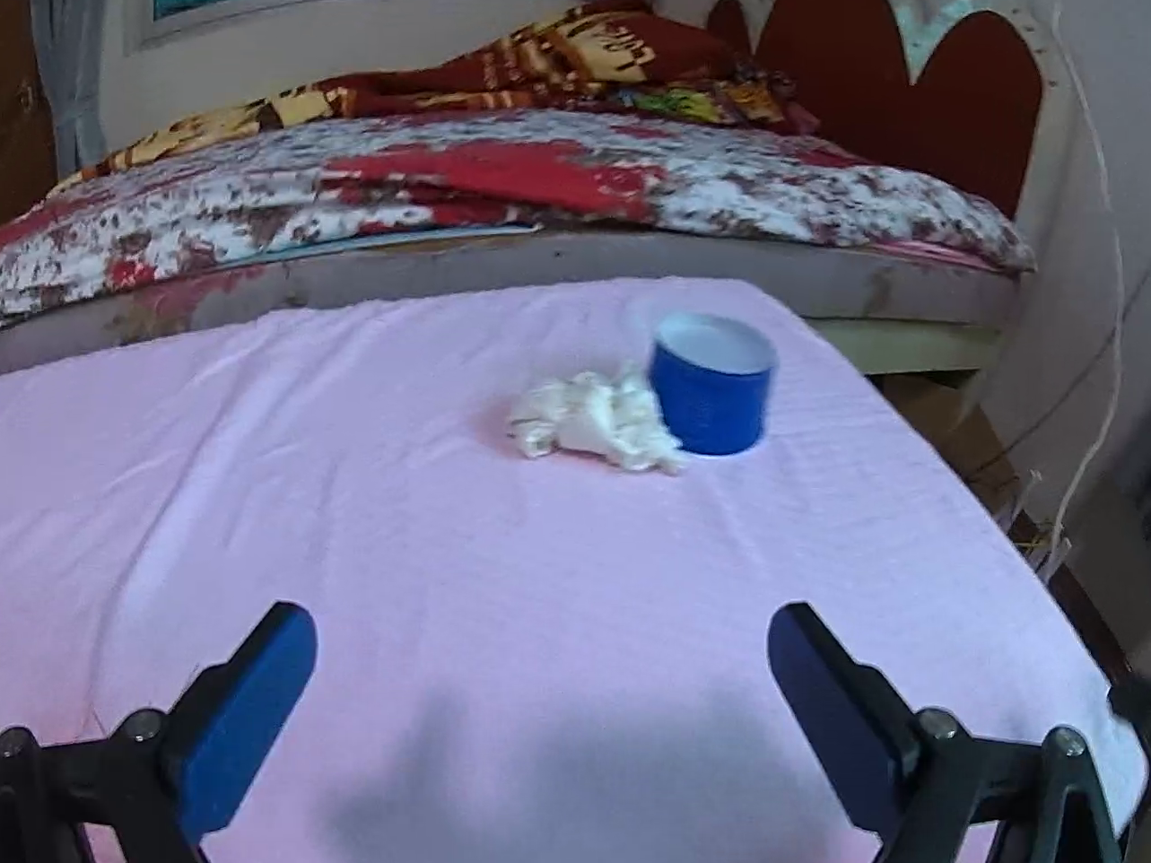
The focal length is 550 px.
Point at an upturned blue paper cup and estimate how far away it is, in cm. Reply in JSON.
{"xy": [713, 396], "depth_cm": 27.6}
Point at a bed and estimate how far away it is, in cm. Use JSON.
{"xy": [465, 199], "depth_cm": 46.6}
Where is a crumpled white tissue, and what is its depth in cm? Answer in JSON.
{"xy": [597, 425], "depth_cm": 27.0}
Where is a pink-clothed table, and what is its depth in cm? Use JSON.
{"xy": [465, 603], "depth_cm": 22.0}
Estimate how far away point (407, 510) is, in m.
0.259
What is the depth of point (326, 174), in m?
0.428
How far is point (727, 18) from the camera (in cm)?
132.9
